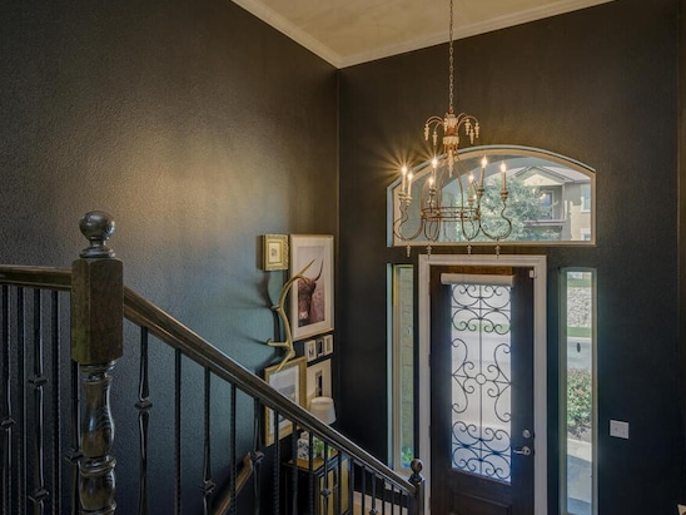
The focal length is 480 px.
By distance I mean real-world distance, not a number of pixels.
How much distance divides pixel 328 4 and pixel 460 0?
3.29 ft

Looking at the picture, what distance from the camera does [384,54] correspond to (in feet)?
14.7

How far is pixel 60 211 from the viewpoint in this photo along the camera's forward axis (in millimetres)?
2472

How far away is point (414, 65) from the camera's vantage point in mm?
4358

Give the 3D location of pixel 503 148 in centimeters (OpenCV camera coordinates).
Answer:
(134, -90, 397)

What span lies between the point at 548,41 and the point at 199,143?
281cm

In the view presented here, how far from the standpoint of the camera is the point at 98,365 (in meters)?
1.03

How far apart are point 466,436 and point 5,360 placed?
3.70 metres

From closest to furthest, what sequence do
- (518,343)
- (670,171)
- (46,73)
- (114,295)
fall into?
(114,295)
(46,73)
(670,171)
(518,343)

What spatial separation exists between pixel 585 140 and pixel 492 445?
2.59 meters

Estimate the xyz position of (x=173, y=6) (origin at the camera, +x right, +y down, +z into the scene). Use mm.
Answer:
(-1082, -1597, 3099)

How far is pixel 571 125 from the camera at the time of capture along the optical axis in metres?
3.69

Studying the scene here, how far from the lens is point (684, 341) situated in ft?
10.6

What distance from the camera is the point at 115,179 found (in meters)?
2.75

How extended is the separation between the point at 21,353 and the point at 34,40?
191 centimetres

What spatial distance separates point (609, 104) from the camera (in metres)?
3.55

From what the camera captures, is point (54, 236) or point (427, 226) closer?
point (54, 236)

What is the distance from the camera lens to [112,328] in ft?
3.37

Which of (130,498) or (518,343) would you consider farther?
(518,343)

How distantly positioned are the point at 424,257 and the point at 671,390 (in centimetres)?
208

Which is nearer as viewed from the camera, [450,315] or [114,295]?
[114,295]

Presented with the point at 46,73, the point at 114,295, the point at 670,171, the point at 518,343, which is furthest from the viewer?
the point at 518,343

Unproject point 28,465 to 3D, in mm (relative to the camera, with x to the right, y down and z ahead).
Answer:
(-1470, 972, 2235)
